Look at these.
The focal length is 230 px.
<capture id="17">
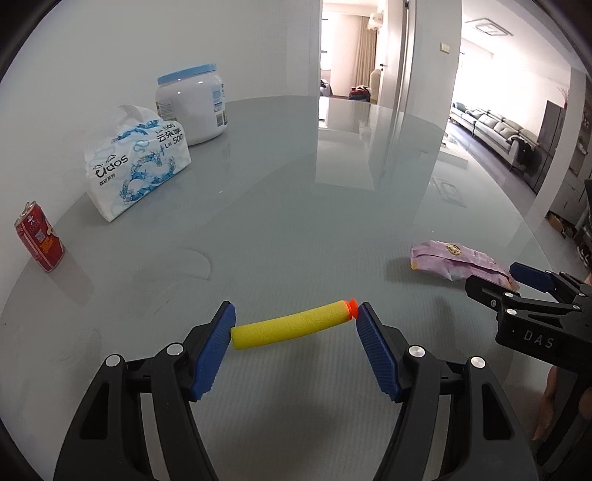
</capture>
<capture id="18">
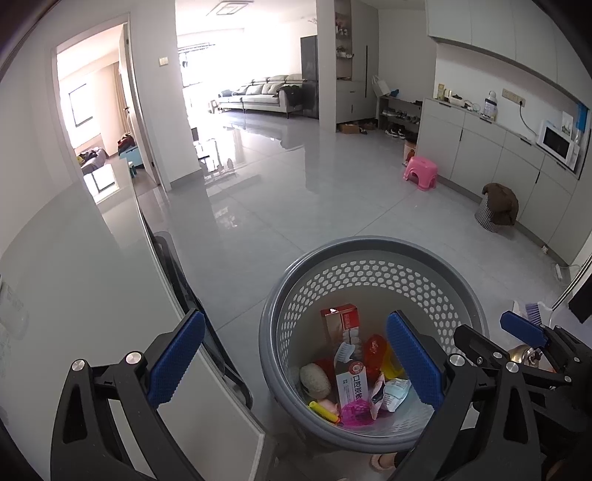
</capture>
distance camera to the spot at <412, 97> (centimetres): 273
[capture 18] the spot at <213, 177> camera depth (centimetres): 210
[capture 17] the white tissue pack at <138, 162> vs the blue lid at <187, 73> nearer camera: white tissue pack
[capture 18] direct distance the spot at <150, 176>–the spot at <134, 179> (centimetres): 38
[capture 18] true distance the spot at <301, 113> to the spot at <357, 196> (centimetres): 319
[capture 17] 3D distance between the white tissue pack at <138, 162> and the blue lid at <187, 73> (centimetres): 22
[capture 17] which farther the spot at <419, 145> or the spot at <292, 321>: spot at <419, 145>
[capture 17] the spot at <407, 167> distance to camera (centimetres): 32
